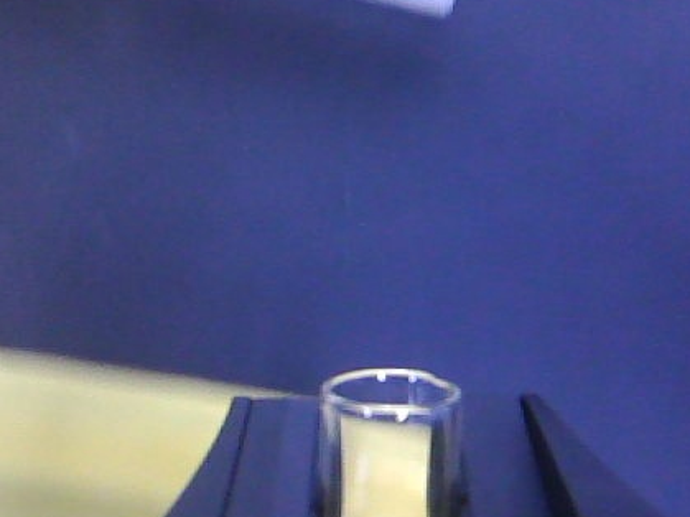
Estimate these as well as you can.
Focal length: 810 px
Question: How far is pixel (480, 63) from where the picture was taken?
a) 7.0in b) 3.6in c) 13.7in d) 1.9in
Answer: c

Question: What's the distance from my viewpoint to pixel (188, 367)?
a) 10.7in b) 18.1in
Answer: a

Question: What is the distance between the camera and pixel (61, 12)?
a) 13.2in b) 26.6in c) 18.7in d) 9.3in
Answer: a

Question: How far off is pixel (506, 111) from whoever took this picture?
a) 22.7in b) 7.7in c) 13.2in d) 4.5in
Answer: c

Question: Is pixel (605, 61) farther from the camera than pixel (582, 386), or is it the other way around?
a) pixel (605, 61) b) pixel (582, 386)
Answer: a

